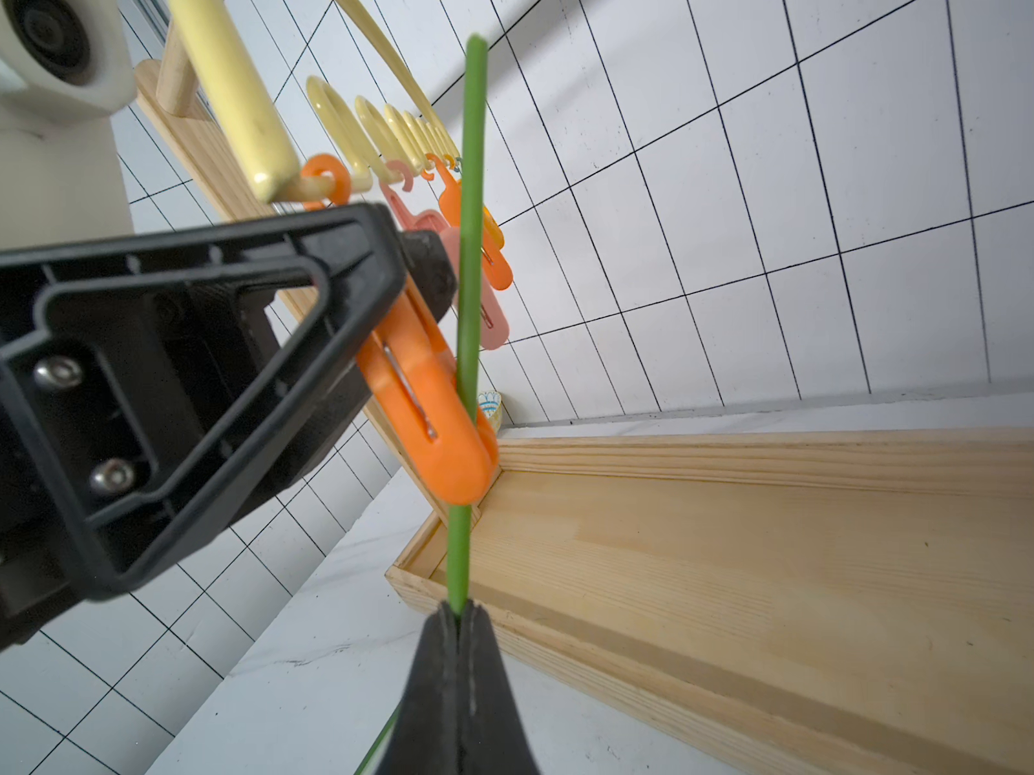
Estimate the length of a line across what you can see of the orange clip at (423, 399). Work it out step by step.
Actual span ≈ 1.5 cm
Edge pixels: (388, 418), (454, 383)
Span in the image = √((454 - 388)² + (418 - 383)²) = 75 px
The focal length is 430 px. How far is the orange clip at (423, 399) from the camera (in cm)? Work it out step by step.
Distance = focal length · actual span / span in the image = 430 · 1.5 / 75 = 8.6 cm
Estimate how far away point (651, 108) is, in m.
0.423
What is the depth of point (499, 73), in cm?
48.6
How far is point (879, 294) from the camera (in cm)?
39.9
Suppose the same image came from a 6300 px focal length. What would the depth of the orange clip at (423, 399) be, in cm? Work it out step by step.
Distance = focal length · actual span / span in the image = 6300 · 1.5 / 75 = 126.0 cm
